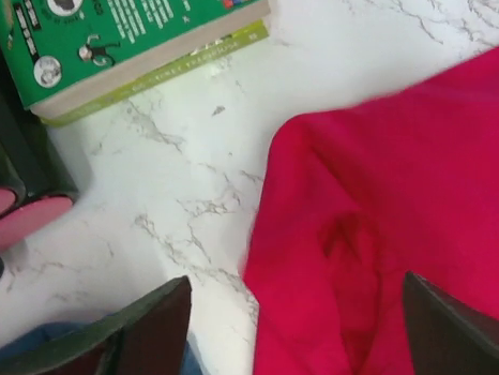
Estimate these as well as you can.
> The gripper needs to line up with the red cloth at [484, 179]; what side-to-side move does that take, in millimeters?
Approximately 142 mm right.
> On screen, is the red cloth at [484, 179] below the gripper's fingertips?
No.
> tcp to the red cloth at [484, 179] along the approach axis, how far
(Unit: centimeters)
Around 15.2 cm forward.
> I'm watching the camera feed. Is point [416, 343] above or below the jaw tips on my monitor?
Point [416, 343] appears below the jaw tips in the image.
